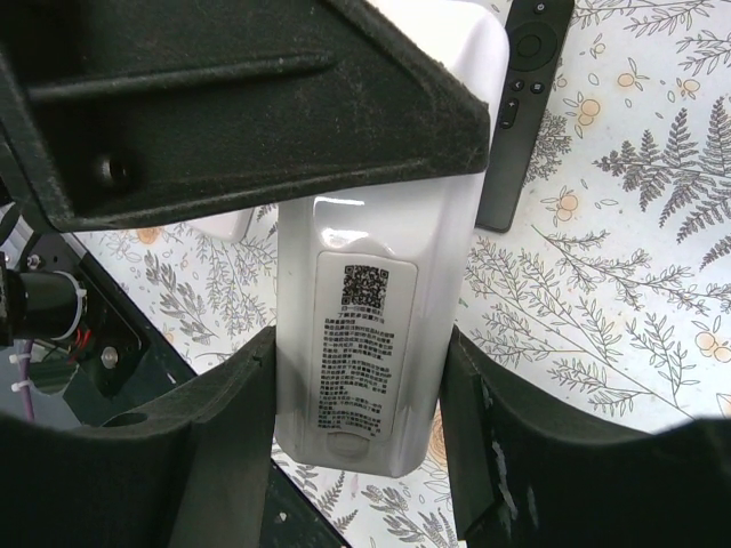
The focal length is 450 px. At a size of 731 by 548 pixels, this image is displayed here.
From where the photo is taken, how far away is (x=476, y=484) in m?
0.097

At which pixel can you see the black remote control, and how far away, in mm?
(520, 103), 276 mm

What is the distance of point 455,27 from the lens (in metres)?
0.095

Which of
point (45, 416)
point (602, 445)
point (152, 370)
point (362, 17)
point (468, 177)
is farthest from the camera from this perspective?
point (45, 416)

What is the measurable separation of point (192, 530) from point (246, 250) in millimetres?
305

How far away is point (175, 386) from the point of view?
0.386m

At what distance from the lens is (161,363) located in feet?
1.286

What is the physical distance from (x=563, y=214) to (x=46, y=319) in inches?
16.60

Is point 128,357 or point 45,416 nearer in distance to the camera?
point 128,357

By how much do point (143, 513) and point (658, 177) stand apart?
0.962 feet

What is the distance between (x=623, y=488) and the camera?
0.048m

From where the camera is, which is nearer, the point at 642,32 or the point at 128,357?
the point at 642,32

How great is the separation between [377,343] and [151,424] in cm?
5.7

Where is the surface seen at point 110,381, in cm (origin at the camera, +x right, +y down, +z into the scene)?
(-23.3, 9.4, 40.6)

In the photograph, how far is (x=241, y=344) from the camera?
0.357m

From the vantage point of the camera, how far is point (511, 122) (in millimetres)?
277

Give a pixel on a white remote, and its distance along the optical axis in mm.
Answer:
[366, 234], 103 mm

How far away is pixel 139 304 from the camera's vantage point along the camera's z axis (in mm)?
403

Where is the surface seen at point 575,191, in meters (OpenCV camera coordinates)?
(0.128, -0.054, 0.272)
